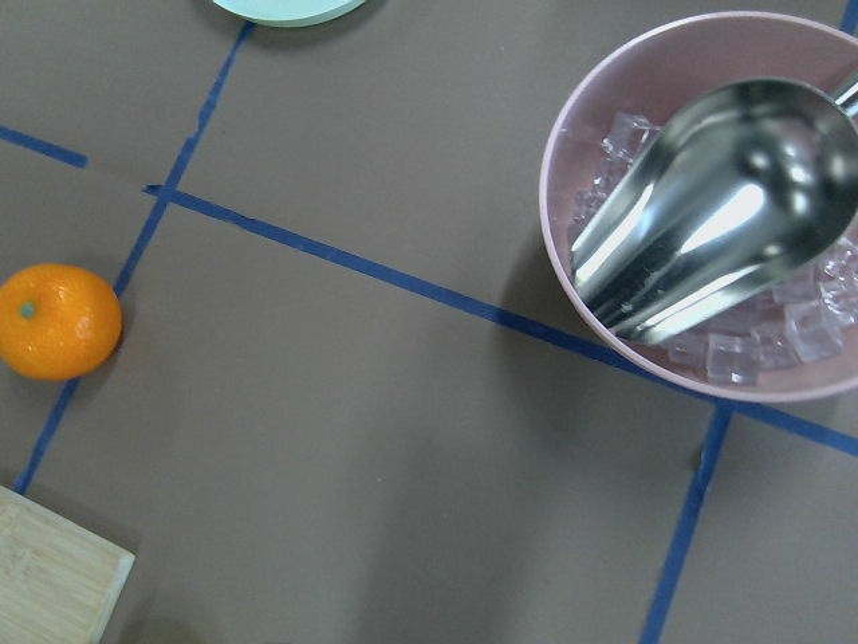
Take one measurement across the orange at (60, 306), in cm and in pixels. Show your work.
Physical span ≈ 7.4 cm
Opposite edges: (60, 264), (60, 379)
Span in pixels = 379 − 264 = 115 px
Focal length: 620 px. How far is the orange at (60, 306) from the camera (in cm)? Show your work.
Distance from the camera = focal length × physical span ÷ span in pixels = 620 × 7.4 ÷ 115 = 39.9 cm
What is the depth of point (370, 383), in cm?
40.6
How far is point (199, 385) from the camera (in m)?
0.42
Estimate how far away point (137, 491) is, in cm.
41.0
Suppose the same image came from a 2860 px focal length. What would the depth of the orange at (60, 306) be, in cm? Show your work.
Distance from the camera = focal length × physical span ÷ span in pixels = 2860 × 7.4 ÷ 115 = 184.0 cm
